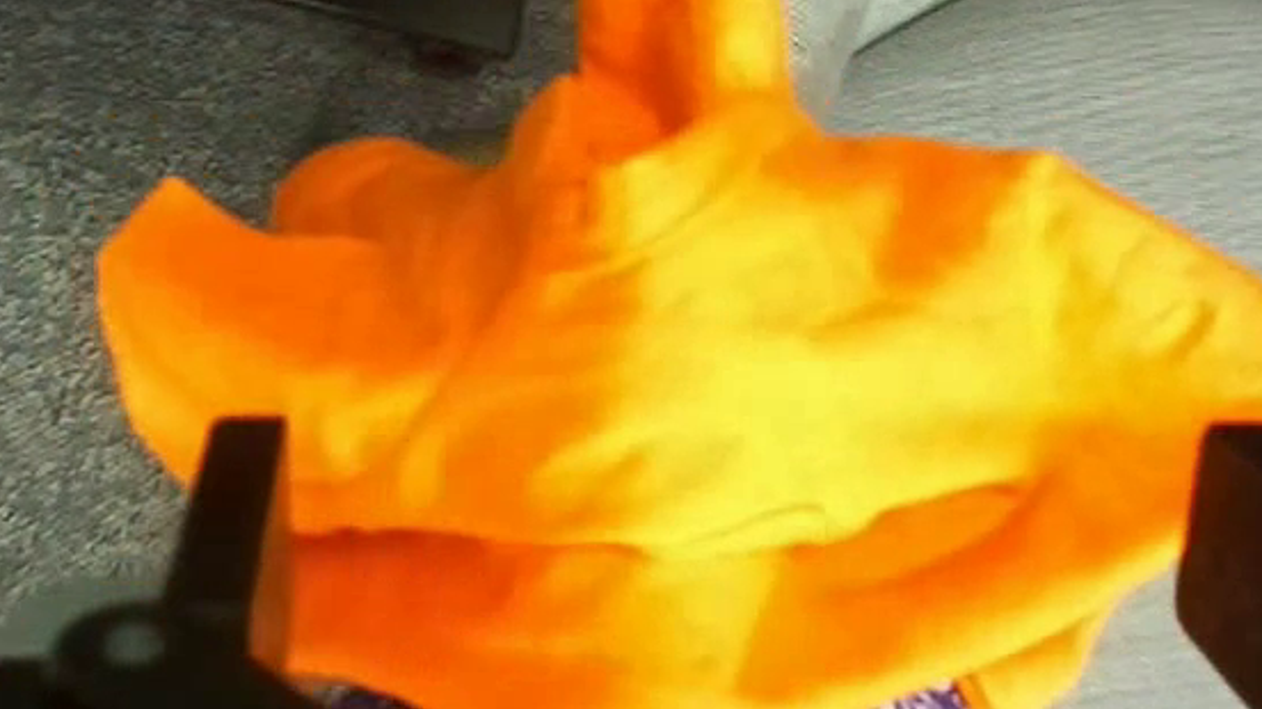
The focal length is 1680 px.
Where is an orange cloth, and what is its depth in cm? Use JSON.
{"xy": [753, 389], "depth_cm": 27.6}
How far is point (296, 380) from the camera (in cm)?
29.4
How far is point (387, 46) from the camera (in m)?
1.12
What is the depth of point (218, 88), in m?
1.10
